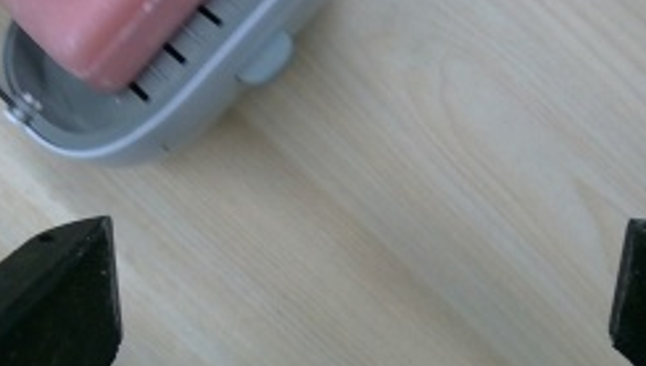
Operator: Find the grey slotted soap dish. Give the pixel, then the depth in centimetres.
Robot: [193, 109], 16.7 centimetres
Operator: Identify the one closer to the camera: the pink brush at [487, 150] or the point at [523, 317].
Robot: not in frame
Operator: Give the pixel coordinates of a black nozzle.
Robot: not found
